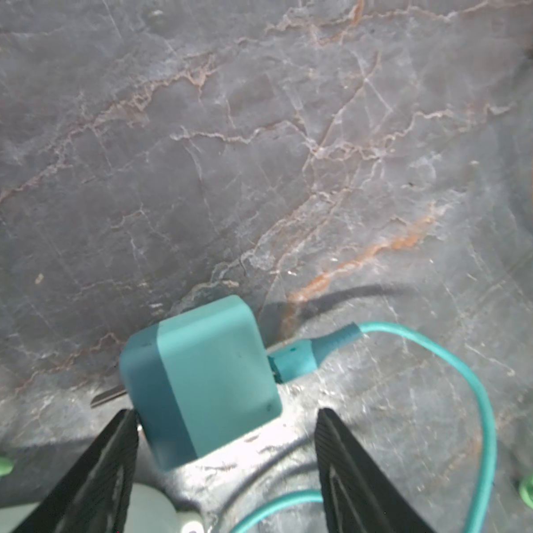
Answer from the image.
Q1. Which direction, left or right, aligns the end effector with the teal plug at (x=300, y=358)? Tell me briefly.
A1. In this image, the teal plug at (x=300, y=358) sits on the gripper's right.

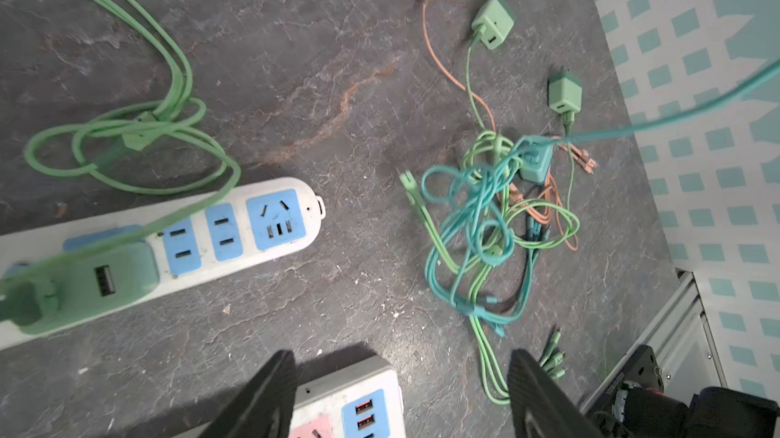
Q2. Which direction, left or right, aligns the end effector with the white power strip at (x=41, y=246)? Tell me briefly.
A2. In this image, the white power strip at (x=41, y=246) sits on the gripper's left.

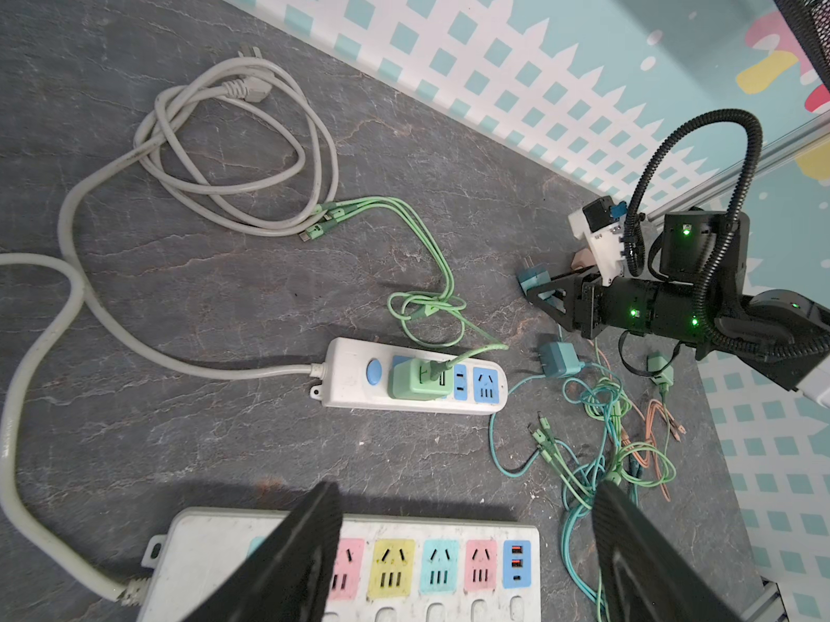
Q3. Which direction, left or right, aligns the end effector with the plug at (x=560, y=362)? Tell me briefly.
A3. In this image, the plug at (x=560, y=362) sits on the gripper's right.

